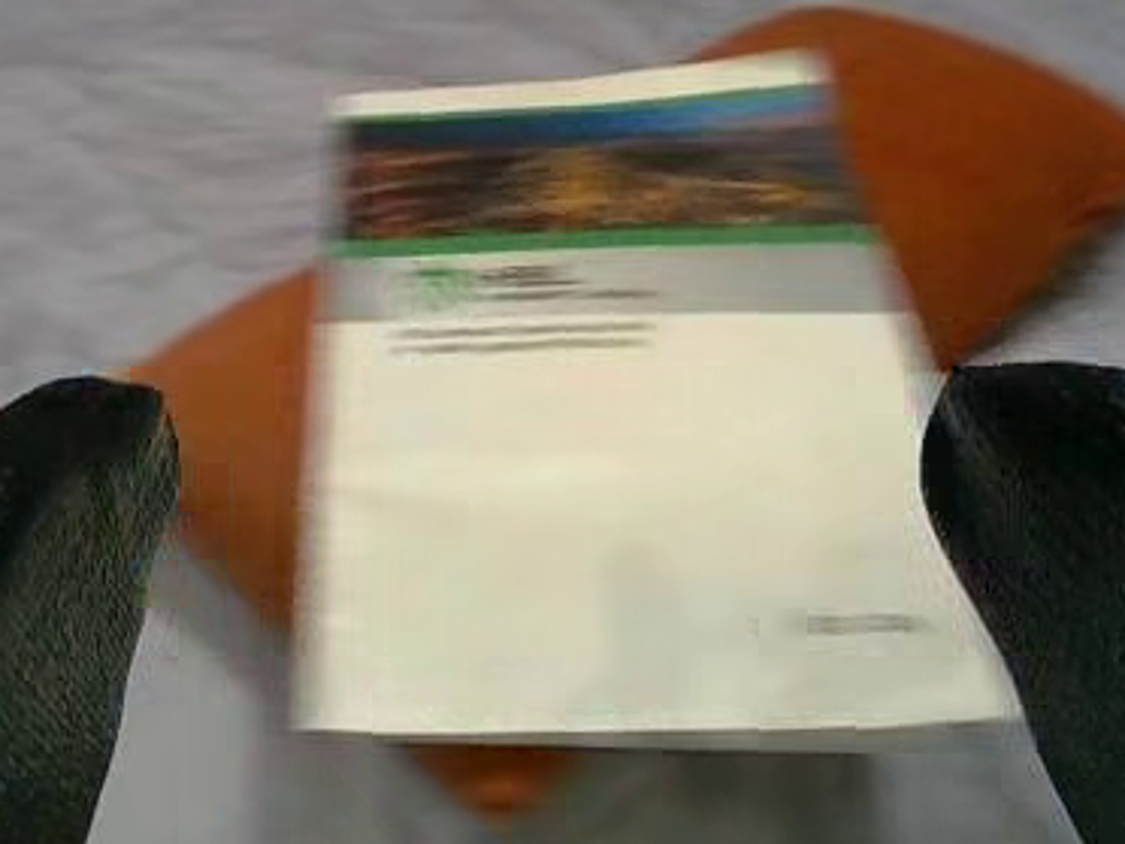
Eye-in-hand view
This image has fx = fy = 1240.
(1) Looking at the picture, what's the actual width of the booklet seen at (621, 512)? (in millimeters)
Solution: 187 mm
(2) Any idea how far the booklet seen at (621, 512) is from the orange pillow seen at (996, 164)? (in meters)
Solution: 0.261 m
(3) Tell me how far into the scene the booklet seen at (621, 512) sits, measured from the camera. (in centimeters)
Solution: 36.0 cm
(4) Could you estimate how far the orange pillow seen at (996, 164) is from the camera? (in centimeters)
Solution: 51.2 cm
